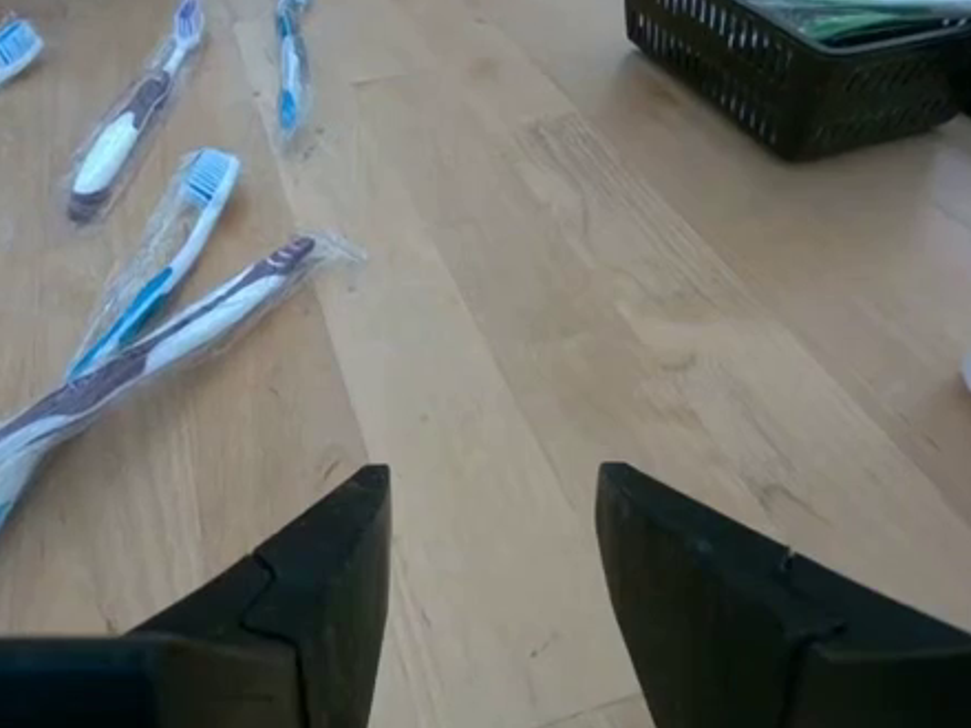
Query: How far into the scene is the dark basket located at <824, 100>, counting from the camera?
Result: Its depth is about 10 inches.
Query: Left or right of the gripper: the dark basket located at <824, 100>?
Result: From what I can see, right.
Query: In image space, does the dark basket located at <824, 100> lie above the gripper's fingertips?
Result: Yes.
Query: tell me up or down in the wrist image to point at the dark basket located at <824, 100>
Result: Go up.
